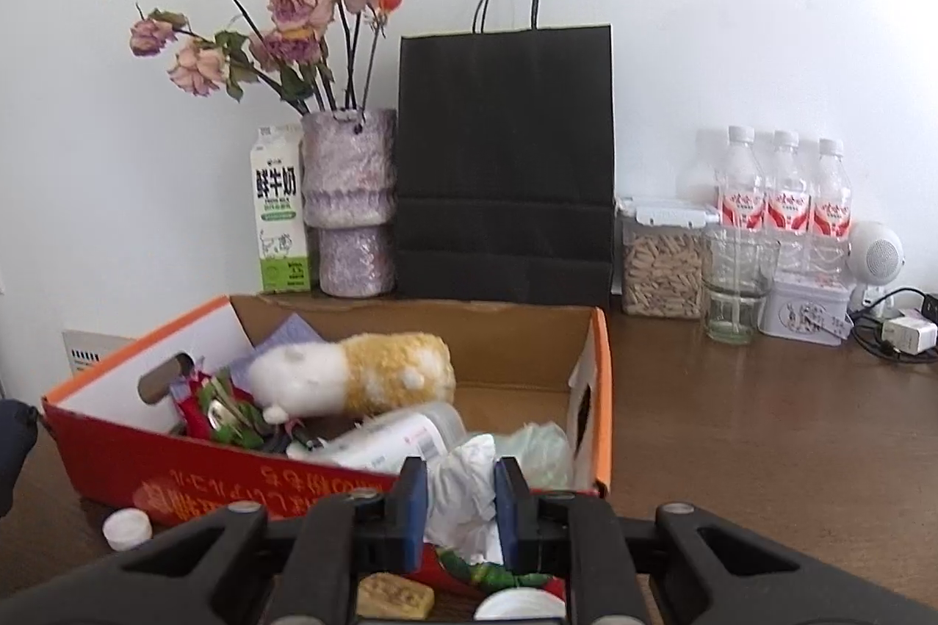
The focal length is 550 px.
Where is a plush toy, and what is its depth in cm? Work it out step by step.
Position in the image: (363, 375)
Edge pixels: (251, 391), (450, 362)
Size in the image = √((450 − 251)² + (391 − 362)²) = 201 px
True size ≈ 13.2 cm
Distance = focal length × true size / size in the image = 550 × 13.2 / 201 = 36.1 cm
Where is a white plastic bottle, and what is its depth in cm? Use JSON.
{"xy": [738, 180], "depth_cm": 58.0}
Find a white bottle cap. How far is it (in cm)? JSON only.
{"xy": [126, 528], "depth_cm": 26.1}
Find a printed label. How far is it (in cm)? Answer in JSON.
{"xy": [787, 213], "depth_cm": 56.3}
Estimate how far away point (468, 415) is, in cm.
40.4
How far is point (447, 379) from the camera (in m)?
0.344
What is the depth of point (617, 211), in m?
0.587
